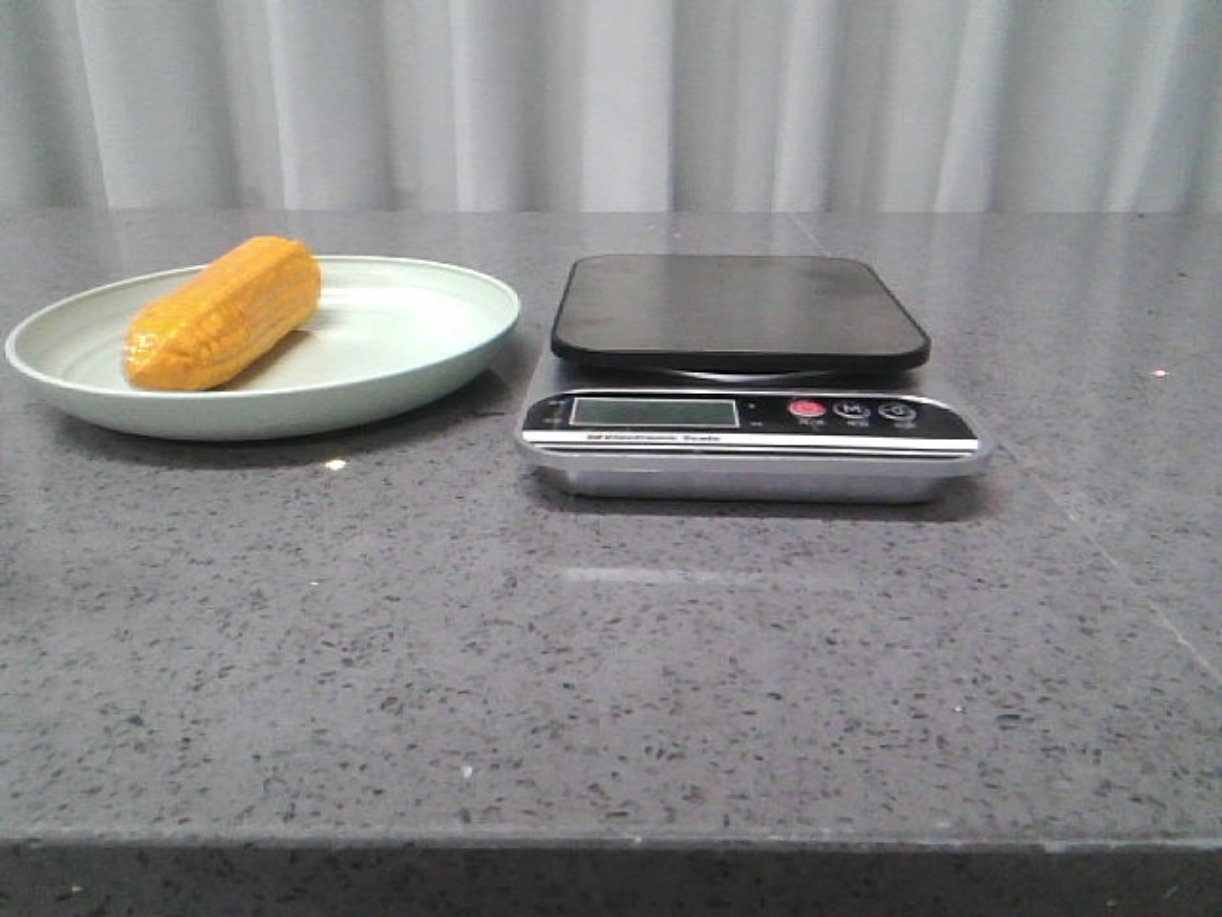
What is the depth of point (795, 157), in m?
0.745
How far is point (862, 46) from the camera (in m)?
0.771
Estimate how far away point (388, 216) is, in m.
0.837
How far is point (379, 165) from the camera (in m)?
0.816
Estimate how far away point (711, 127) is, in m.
0.817
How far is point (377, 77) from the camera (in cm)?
79.4
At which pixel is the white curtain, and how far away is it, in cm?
(109, 107), 73.7 cm
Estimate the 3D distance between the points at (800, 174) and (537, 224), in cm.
23.5
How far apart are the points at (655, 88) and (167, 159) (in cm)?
40.0
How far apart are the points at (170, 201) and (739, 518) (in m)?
0.675
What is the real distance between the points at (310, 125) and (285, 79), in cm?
3.7
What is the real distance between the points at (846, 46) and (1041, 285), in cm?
27.7
